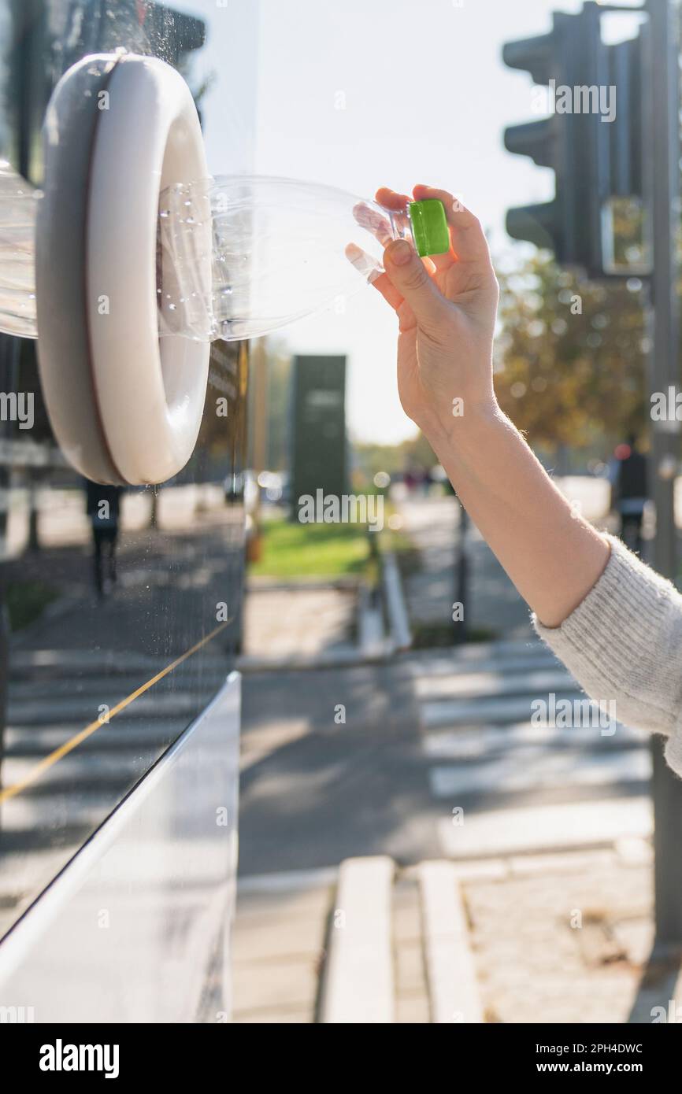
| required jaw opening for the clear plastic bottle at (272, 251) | 8.0 centimetres |
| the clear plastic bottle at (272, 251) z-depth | 81.6 centimetres |
